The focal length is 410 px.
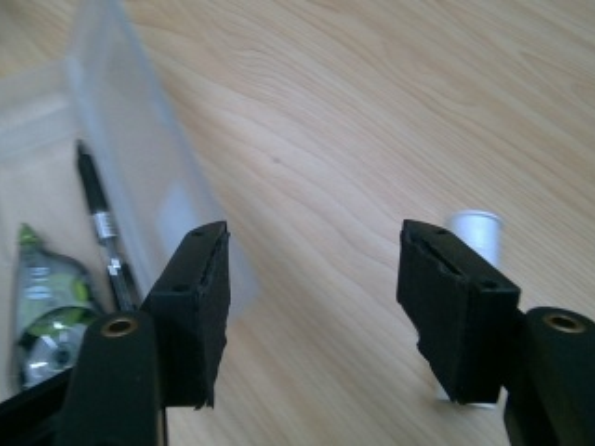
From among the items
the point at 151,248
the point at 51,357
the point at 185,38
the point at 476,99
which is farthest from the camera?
the point at 185,38

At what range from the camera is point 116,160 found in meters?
0.239

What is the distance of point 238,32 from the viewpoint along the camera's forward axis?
0.938ft

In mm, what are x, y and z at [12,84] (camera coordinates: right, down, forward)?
(-192, -93, 261)

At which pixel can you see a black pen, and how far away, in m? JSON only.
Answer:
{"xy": [105, 233], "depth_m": 0.207}

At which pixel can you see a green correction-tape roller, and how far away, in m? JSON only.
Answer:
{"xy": [54, 307], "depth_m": 0.185}

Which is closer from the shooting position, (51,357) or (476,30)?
(51,357)

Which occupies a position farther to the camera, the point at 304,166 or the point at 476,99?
the point at 476,99

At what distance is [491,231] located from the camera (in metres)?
0.198

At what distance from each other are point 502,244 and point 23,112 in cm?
30.1

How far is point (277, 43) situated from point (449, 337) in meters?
0.255

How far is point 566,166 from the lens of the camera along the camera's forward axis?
243 millimetres

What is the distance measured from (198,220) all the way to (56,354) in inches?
3.67

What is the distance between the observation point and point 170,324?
7.0cm

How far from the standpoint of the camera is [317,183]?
234 millimetres

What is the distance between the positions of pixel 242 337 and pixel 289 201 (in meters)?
0.078

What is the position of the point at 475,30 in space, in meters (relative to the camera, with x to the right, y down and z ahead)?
(0.125, -0.136, 0.289)

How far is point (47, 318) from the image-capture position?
18.3 centimetres

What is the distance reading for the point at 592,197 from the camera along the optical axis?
23.4 centimetres
